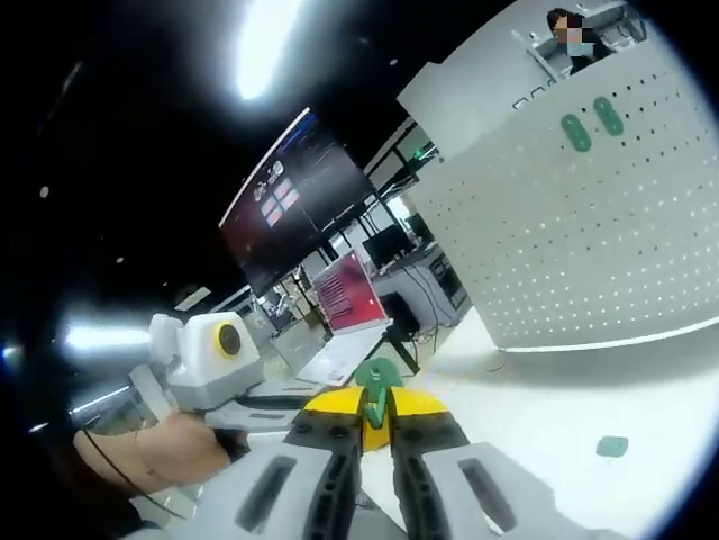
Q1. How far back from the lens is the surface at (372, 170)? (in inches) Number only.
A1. 177.8

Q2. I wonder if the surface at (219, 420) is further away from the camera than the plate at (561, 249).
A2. no

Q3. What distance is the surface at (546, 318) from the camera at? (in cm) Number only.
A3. 31.3

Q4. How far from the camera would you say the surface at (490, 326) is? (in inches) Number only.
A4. 16.7

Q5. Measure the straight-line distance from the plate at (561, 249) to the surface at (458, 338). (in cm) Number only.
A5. 40.9

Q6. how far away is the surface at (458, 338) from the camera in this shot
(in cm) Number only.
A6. 59.9

